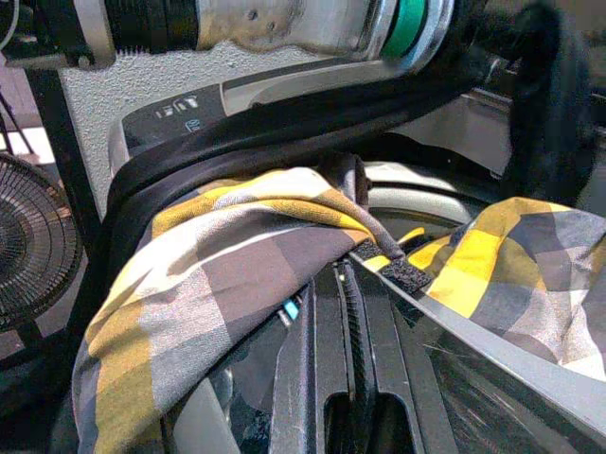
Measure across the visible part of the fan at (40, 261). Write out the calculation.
Real span ≈ 26.1 cm
Opposite edges: (40, 171), (40, 314)
Apparent span = 314 - 171 = 143 px
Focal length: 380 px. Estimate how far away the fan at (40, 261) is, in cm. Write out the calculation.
Depth = focal length · real span / apparent span = 380 · 26.1 / 143 = 69.4 cm
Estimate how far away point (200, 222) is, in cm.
14.1
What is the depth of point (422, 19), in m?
0.225
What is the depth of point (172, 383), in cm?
11.7
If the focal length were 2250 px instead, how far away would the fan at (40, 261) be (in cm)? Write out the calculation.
Depth = focal length · real span / apparent span = 2250 · 26.1 / 143 = 410.7 cm
